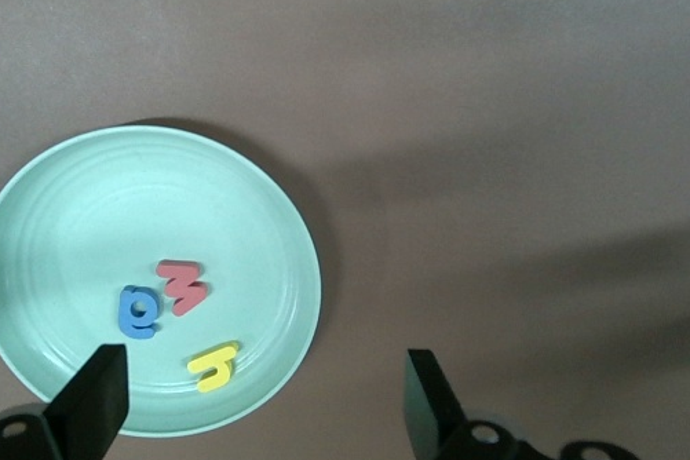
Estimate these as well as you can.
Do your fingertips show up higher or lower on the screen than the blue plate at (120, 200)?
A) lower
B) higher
A) lower
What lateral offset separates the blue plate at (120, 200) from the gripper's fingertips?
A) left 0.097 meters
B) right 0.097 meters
A) left 0.097 meters
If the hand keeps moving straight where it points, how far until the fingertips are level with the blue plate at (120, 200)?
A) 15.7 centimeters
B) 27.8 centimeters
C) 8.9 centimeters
A) 15.7 centimeters
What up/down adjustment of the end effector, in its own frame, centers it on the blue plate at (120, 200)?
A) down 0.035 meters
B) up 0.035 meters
B) up 0.035 meters
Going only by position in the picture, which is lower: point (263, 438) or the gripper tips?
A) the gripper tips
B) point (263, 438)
B) point (263, 438)
